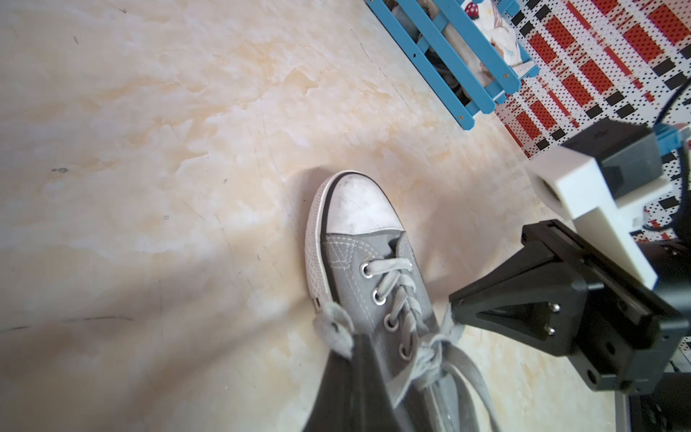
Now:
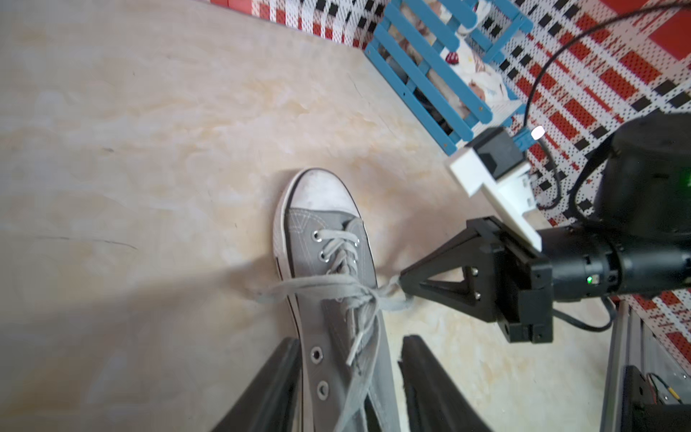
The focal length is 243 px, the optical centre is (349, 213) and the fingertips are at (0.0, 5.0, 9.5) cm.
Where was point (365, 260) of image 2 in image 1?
[420, 286]
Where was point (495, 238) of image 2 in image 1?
[580, 265]
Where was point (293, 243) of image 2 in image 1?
[339, 283]
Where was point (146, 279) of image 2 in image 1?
[156, 361]
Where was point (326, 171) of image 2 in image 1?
[360, 175]
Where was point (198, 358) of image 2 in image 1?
out of view
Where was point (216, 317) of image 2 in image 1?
[255, 391]
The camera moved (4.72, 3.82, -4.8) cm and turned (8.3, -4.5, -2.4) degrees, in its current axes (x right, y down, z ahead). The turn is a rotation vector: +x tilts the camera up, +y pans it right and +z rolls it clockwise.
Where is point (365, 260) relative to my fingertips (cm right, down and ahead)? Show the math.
Same point in image 1: (420, 286)
Lens distortion: small
With the camera's turn undone = (420, 286) rotated by (-8.3, 4.5, 2.4) degrees = (442, 333)
Shift in x = 442 − 365 = 77 px
Pixels from centre = 442 − 349 = 93 px
Depth = (focal length × move right − pixels from centre × move ahead) / shift = (243 × 4.72 − 93 × (-4.8)) / 77 = (1146.96 − (-446.4)) / 77 = 1593.36 / 77 = 20.7 cm
Right of the camera ≈ 1.4 cm
Down from the camera ≈ 3.8 cm
Offset = (right, down, depth) − fingertips = (1.4, 3.8, 20.7) − (0.0, 5.0, 9.5) = (1.4, -1.2, 11.2) cm
Would closing now pinch that exact spot? no
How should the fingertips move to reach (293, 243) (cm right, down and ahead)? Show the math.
Same point in image 1: (339, 283)
Lens distortion: small
With the camera's turn undone = (339, 283) rotated by (-8.3, 4.5, 2.4) degrees = (354, 323)
Shift in y = 323 − 243 = 80 px
Pixels from centre = 323 − 213 = 110 px
Depth = (focal length × move down − pixels from centre × move ahead) / shift = (243 × 3.82 − 110 × (-4.8)) / 80 = (928.26 − (-528)) / 80 = 1456.26 / 80 = 18.2 cm
Right of the camera = (x − centre x) × depth / focal length = (293 − 349) × 18.2 / 243 = -4.2 cm
Down from the camera = (y − centre y) × depth / focal length = (243 − 213) × 18.2 / 243 = 2.2 cm
Offset = (right, down, depth) − fingertips = (-4.2, 2.2, 18.2) − (0.0, 5.0, 9.5) = (-4.2, -2.8, 8.7) cm
Would closing now pinch that exact spot? no
